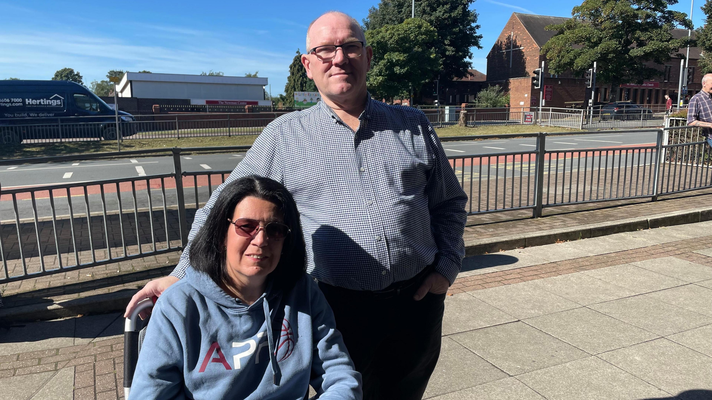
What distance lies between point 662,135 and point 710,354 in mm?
5921

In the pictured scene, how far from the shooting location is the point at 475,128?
1147 inches

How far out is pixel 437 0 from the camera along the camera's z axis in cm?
5175

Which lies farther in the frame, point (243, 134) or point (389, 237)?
point (243, 134)

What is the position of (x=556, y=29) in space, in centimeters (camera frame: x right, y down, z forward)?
(1759, -1503, 4669)

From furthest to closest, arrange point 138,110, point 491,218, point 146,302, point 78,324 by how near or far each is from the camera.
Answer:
point 138,110 → point 491,218 → point 78,324 → point 146,302

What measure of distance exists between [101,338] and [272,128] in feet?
9.00

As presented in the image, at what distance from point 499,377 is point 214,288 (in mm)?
2258

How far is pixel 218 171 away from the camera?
20.6ft

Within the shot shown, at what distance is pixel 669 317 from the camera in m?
4.16

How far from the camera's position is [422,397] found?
3057mm

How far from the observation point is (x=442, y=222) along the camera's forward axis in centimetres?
231

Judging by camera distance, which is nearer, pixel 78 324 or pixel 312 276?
pixel 312 276

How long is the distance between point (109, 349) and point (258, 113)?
66.7 ft

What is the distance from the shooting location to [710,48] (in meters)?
42.4

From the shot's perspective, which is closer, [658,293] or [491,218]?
[658,293]

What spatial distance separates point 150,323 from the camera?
1.61 metres

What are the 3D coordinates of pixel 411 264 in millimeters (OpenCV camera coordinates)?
(214, 248, 2049)

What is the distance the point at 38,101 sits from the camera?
24.0 metres

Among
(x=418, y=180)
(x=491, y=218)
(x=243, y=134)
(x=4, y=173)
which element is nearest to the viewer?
(x=418, y=180)

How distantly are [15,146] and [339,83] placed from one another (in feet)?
69.1

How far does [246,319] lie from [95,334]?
9.65ft

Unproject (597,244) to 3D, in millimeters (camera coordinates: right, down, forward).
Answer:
(2905, 532, 6387)
